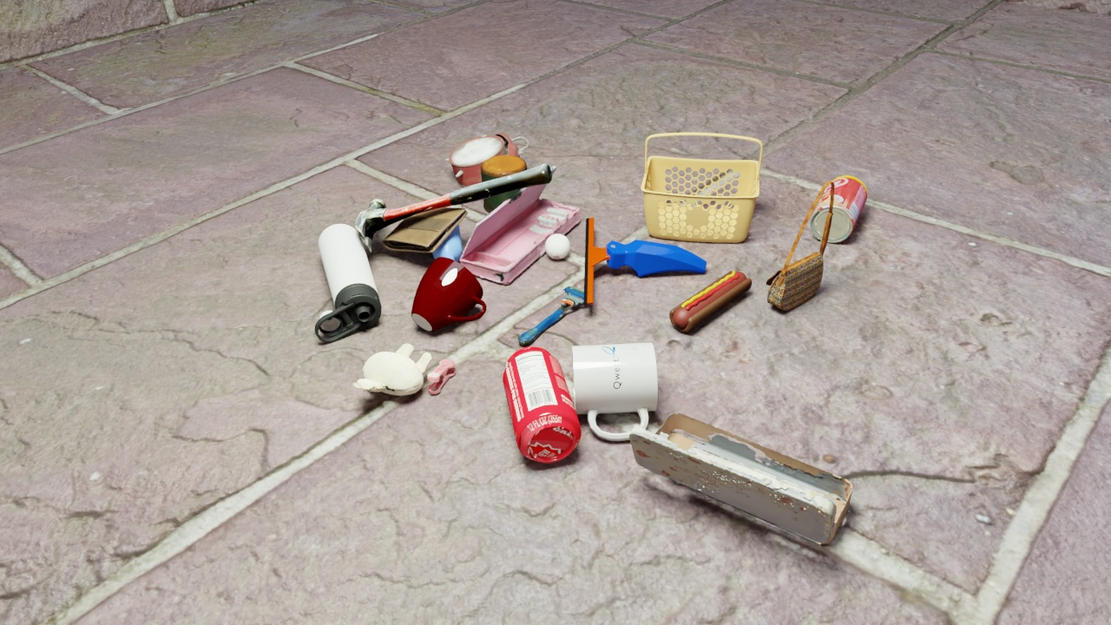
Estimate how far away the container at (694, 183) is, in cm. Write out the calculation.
Opposite edges: (641, 187), (759, 187)
Actual size parallel to the image plane ≈ 19.2 cm
Size in the image = 759 - 641 = 118 px
Focal length ≈ 800 px
Depth = focal length · actual size / size in the image = 800 · 19.2 / 118 = 130.2 cm
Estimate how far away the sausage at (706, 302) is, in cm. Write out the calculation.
Opposite edges: (673, 326), (748, 277)
Actual size parallel to the image plane ≈ 12.8 cm
Size in the image = √((748 - 673)² + (326 - 277)²) = 90 px
Depth = focal length · actual size / size in the image = 800 · 12.8 / 90 = 113.8 cm
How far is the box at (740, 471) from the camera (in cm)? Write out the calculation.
Opposite edges: (631, 433), (845, 517)
Actual size parallel to the image plane ≈ 24.1 cm
Size in the image = √((845 - 631)² + (517 - 433)²) = 230 px
Depth = focal length · actual size / size in the image = 800 · 24.1 / 230 = 83.8 cm
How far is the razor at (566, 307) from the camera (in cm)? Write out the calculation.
Opposite edges: (518, 339), (582, 290)
Actual size parallel to the image plane ≈ 11.5 cm
Size in the image = √((582 - 518)² + (339 - 290)²) = 81 px
Depth = focal length · actual size / size in the image = 800 · 11.5 / 81 = 113.6 cm
